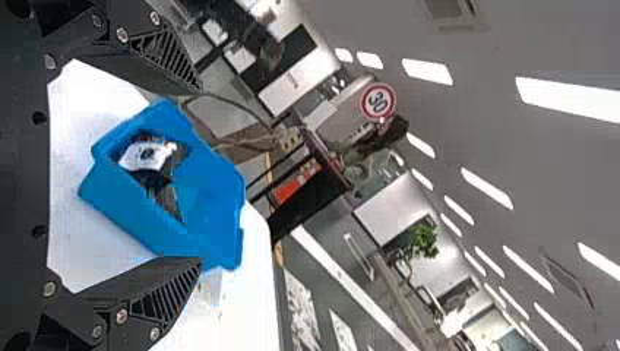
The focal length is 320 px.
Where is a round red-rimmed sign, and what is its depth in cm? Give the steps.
Position in the image: (377, 103)
Edge pixels: (360, 102), (395, 102)
Size in the image = 395 − 360 = 35 px
Physical size ≈ 43.4 cm
Depth = focal length × physical size ÷ size in the image = 320 × 43.4 ÷ 35 = 396.8 cm
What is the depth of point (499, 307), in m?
7.70
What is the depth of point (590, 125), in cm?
255.3
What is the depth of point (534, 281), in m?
5.92
